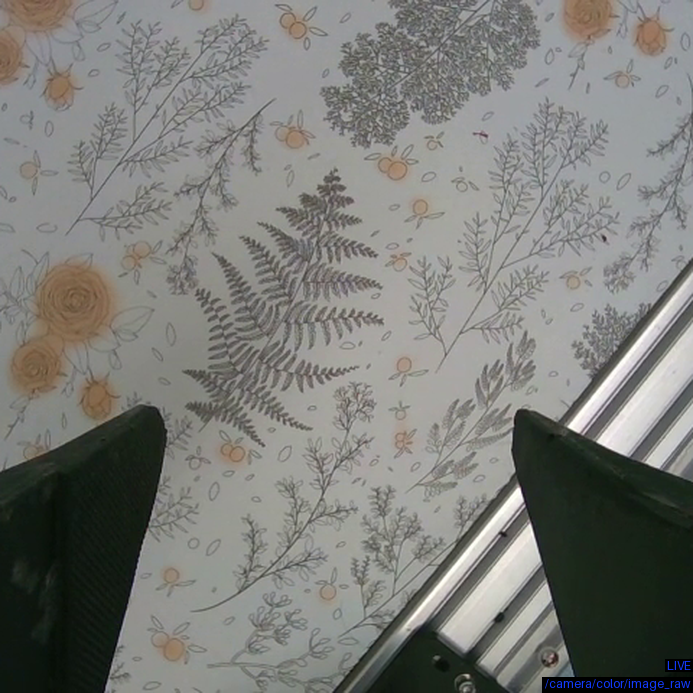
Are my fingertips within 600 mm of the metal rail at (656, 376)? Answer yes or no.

Yes

